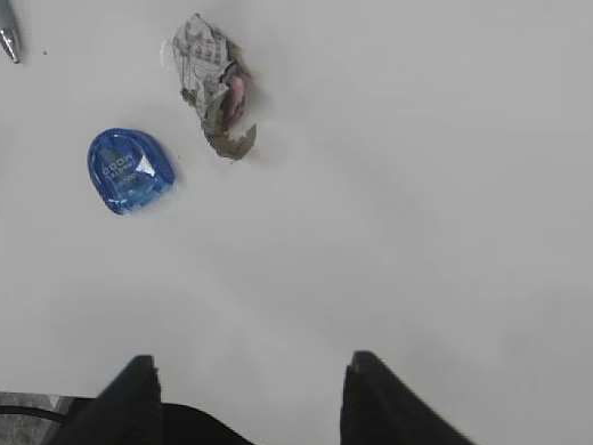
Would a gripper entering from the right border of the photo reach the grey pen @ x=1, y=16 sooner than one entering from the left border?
no

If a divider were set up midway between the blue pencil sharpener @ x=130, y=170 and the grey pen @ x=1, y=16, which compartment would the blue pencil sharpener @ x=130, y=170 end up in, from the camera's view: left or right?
right

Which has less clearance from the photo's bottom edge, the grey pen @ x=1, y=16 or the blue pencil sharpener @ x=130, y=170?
the blue pencil sharpener

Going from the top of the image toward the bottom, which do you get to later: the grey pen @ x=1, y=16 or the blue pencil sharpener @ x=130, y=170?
the blue pencil sharpener

